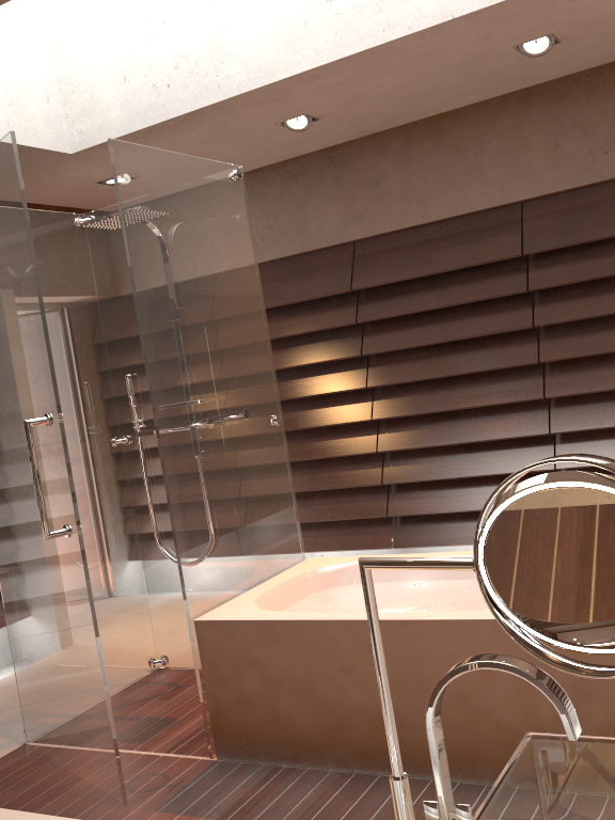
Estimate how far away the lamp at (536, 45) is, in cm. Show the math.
Edge pixels: (519, 52), (558, 39)
True span ≈ 17.3 cm
Span in pixels = √((558 − 519)² + (52 − 39)²) = 41 px
Focal length ≈ 950 px
Depth = focal length × true span / span in pixels = 950 × 17.3 / 41 = 400.9 cm
